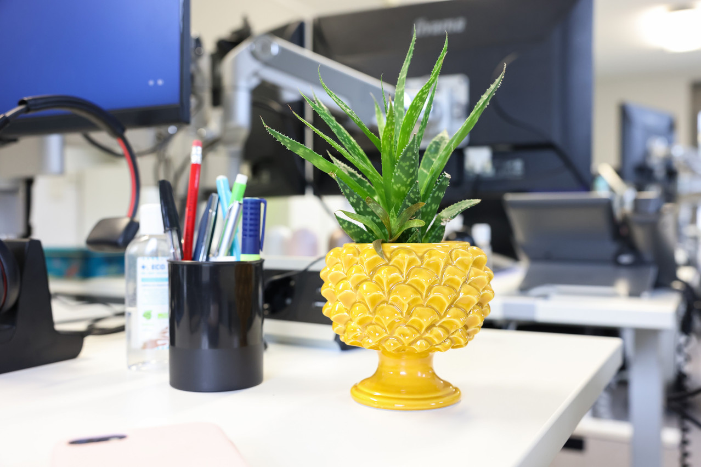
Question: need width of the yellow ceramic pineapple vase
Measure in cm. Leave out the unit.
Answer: 12.1

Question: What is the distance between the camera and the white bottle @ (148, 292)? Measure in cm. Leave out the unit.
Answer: 68.8

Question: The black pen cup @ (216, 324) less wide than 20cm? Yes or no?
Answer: Yes

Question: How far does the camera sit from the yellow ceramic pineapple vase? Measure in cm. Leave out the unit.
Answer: 56.8

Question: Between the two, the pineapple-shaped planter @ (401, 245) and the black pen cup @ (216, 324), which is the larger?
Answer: pineapple-shaped planter

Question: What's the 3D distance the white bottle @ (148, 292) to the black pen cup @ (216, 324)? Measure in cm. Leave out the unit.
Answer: 11.2

